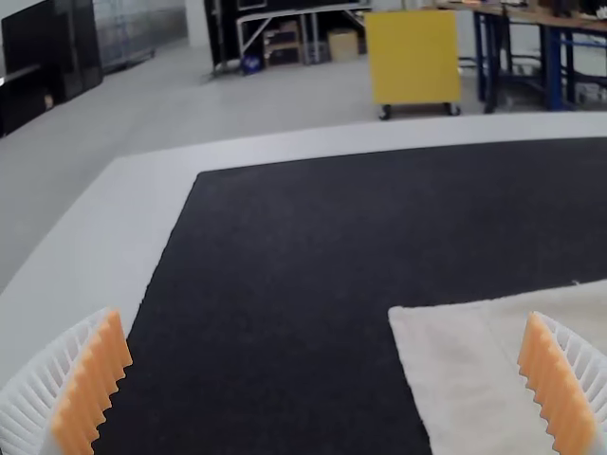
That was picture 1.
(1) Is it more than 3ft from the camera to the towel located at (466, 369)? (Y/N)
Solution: N.
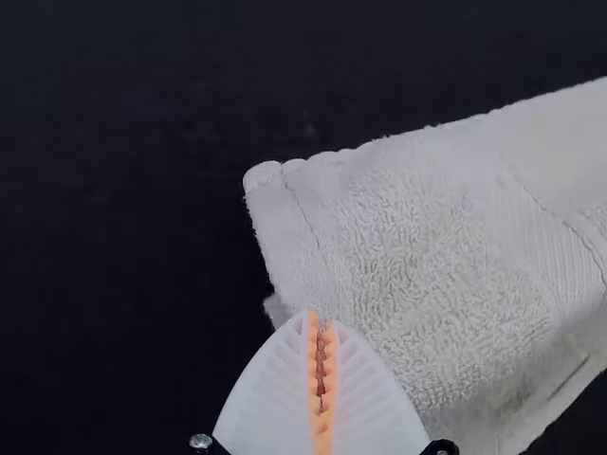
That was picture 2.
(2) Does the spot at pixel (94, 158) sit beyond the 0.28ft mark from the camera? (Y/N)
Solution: Y.
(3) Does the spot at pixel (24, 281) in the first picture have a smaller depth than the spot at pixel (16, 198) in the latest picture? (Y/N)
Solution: N.
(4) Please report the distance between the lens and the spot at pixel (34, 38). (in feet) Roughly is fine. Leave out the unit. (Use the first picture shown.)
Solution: 17
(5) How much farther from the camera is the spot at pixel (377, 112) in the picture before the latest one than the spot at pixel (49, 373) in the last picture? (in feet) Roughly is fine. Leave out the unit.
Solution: 13
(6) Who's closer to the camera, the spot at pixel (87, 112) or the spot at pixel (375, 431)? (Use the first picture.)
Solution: spot at pixel (375, 431)
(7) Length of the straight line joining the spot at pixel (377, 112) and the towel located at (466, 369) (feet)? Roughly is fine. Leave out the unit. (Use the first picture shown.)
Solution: 13
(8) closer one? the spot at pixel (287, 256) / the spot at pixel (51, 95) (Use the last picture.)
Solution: spot at pixel (287, 256)
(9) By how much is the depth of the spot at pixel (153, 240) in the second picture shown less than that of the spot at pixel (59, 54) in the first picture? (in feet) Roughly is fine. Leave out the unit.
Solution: 18
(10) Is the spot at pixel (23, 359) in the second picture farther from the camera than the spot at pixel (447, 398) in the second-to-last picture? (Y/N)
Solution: N.
